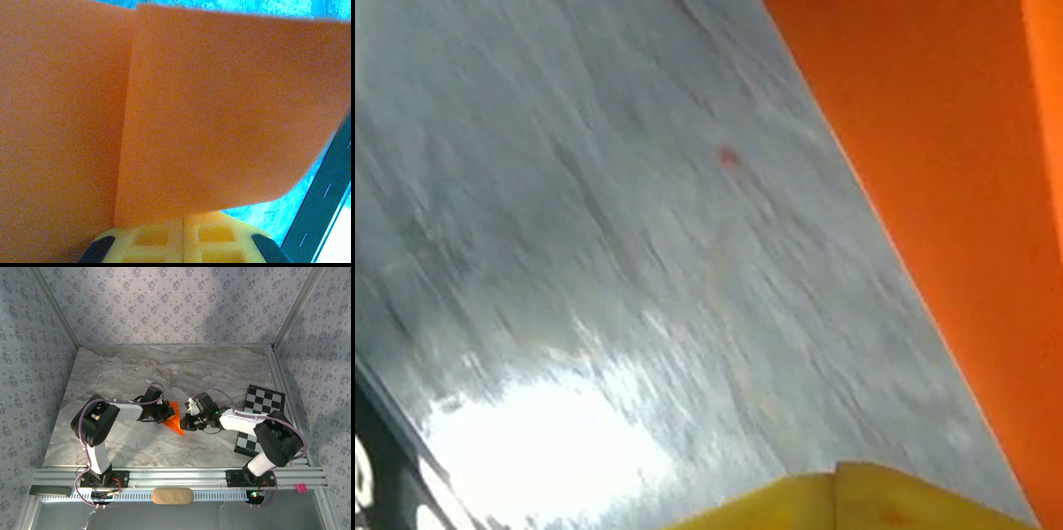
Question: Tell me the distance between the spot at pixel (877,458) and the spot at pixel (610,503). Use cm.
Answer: Approx. 9.5 centimeters.

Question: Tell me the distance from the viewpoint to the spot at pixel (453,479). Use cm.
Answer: Approx. 31.6 centimeters.

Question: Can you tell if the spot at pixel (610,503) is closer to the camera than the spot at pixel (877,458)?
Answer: No.

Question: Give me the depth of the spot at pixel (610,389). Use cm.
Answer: Approx. 22.7 centimeters.

